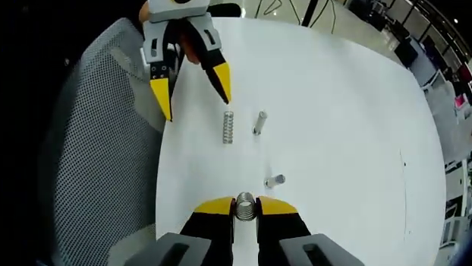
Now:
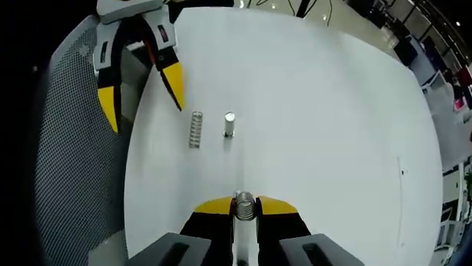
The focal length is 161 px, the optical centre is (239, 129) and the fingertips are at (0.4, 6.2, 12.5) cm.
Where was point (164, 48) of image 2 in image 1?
[212, 49]
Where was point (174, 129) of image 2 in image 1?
[208, 127]
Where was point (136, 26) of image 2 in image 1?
[178, 33]
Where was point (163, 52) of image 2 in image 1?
[211, 53]
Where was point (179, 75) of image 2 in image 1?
[227, 73]
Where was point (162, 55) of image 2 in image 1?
[210, 56]
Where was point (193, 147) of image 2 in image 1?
[227, 142]
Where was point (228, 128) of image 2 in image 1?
[256, 125]
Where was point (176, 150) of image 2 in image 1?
[211, 146]
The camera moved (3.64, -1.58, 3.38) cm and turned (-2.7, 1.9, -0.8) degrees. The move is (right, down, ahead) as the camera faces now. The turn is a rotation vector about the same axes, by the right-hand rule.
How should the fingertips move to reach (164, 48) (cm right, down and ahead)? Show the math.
In image 1: (212, 49)
Lens distortion: too large to triangulate
Depth by eye: about 14.2 cm
Right of the camera: about -7.9 cm
Down from the camera: about -8.6 cm
Offset = (right, down, depth) - fingertips = (-7.9, -8.6, 14.2) - (0.4, 6.2, 12.5) = (-8.3, -14.8, 1.7) cm
Between the fingers? no
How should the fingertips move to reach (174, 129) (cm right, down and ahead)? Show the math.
In image 1: (208, 127)
Lens distortion: too large to triangulate
Depth by eye: about 23.1 cm
Right of the camera: about -9.7 cm
Down from the camera: about 0.0 cm
Offset = (right, down, depth) - fingertips = (-9.7, 0.0, 23.1) - (0.4, 6.2, 12.5) = (-10.1, -6.2, 10.6) cm
Between the fingers? no
